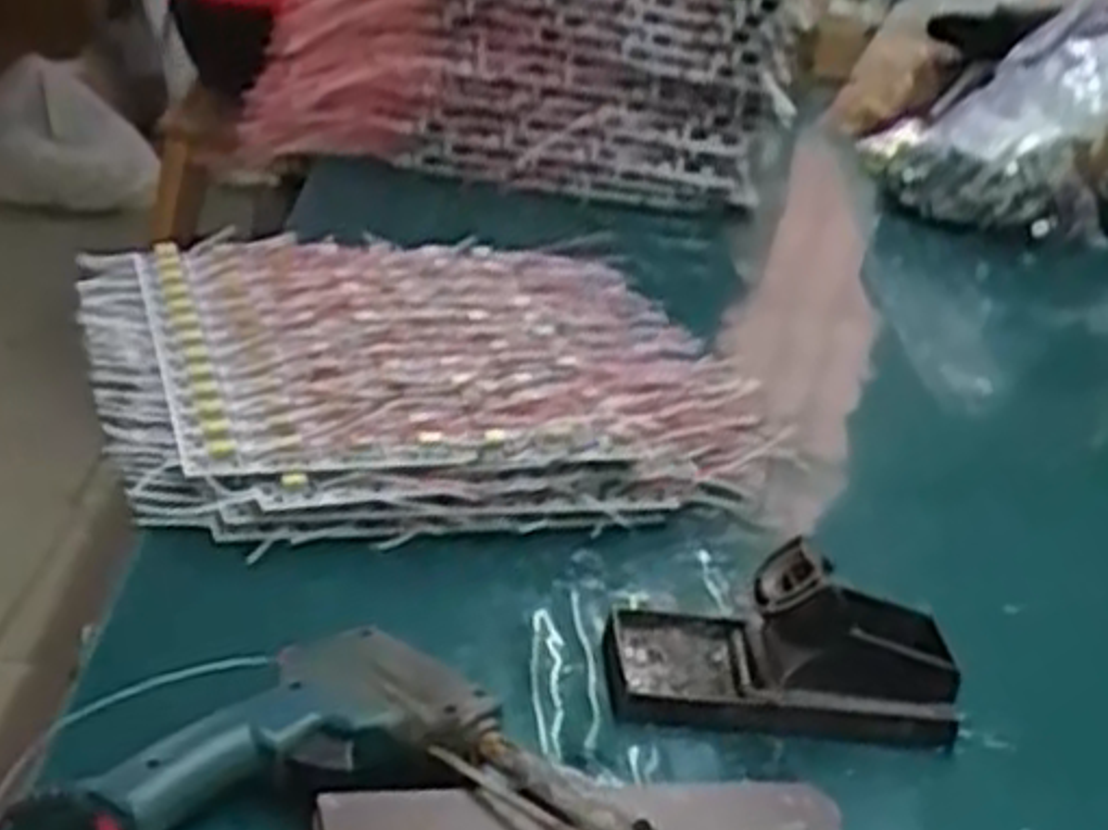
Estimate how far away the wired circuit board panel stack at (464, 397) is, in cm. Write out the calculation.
Edge pixels: (105, 444), (755, 388)
Physical size ~ 37.3 cm
Size in the image = sqrt((755 - 105)**2 + (444 - 388)**2) = 652 px
Focal length ~ 1440 px
Distance = focal length * physical size / size in the image = 1440 * 37.3 / 652 = 82.4 cm
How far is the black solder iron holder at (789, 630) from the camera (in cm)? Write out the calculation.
Edge pixels: (601, 643), (961, 675)
Physical size ~ 16.0 cm
Size in the image = sqrt((961 - 601)**2 + (675 - 643)**2) = 361 px
Distance = focal length * physical size / size in the image = 1440 * 16.0 / 361 = 63.8 cm
